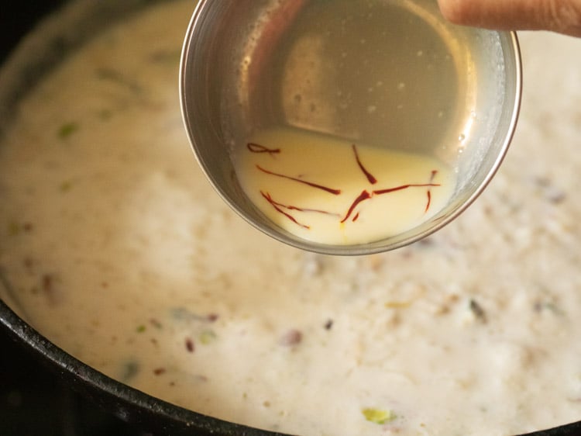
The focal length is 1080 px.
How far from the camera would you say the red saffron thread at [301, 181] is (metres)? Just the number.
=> 0.234
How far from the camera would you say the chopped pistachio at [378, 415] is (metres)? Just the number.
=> 0.249
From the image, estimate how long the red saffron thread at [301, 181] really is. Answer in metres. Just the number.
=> 0.019
